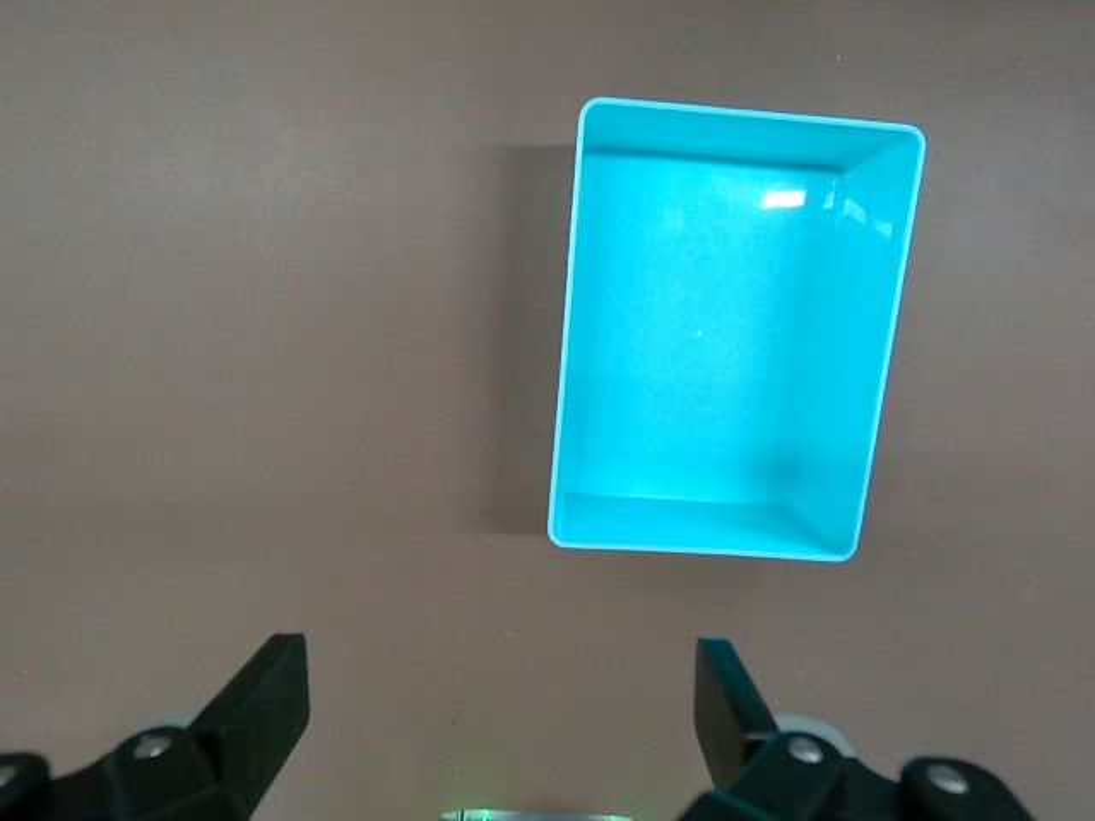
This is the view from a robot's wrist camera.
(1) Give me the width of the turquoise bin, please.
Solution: I'd say 25.4 centimeters.
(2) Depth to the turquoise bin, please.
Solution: The camera is 56.1 centimeters from the turquoise bin.
